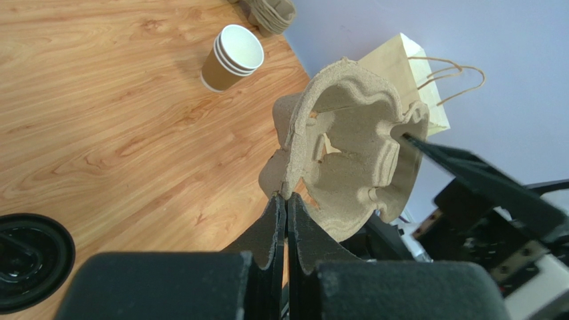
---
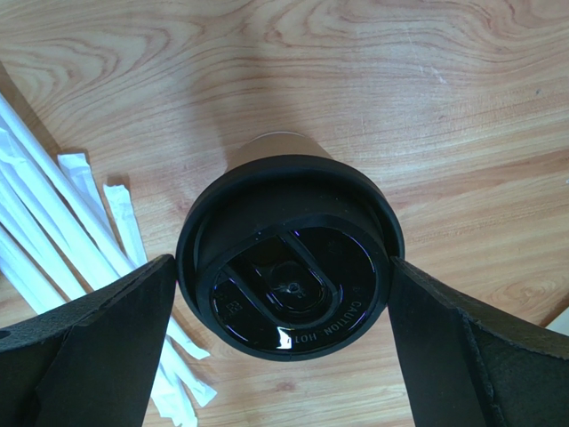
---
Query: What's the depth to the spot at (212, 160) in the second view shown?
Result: 22.4 cm.
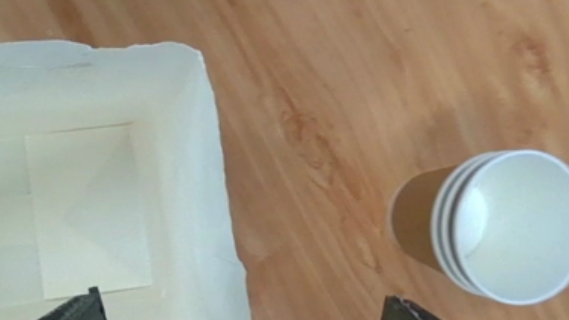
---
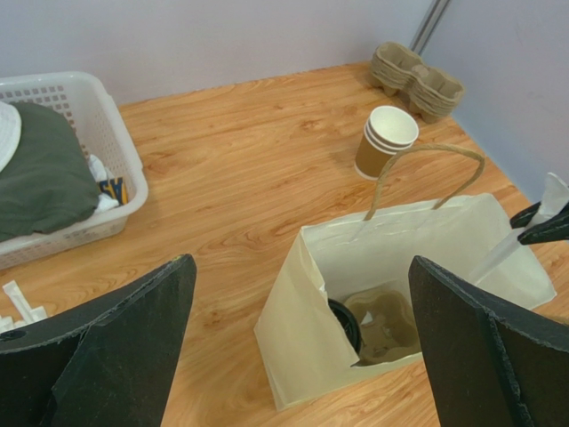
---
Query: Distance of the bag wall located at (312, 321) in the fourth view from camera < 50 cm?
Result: Yes.
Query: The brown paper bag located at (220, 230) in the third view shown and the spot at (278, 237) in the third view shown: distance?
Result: 28.7 cm.
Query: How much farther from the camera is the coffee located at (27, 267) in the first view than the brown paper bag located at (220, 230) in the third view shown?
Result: 9.3 cm.
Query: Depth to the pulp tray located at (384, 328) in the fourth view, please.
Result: 53.3 cm.
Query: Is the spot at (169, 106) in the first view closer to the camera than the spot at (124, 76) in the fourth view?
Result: Yes.
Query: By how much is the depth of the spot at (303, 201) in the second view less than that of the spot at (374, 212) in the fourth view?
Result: 21.3 cm.
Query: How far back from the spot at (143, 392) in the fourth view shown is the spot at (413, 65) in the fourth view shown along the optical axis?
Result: 75.9 cm.
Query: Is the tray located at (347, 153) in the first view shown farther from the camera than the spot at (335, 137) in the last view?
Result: No.
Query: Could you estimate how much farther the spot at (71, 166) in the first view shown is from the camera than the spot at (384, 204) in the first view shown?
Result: 19.0 cm.
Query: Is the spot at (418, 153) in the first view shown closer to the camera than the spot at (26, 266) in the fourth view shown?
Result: Yes.
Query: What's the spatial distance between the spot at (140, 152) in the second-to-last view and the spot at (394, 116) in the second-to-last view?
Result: 18.4 cm.
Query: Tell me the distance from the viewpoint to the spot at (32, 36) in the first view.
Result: 41.2 cm.
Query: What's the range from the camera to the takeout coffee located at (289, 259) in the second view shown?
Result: 13.3 cm.
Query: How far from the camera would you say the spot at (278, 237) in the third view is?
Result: 45.5 cm.
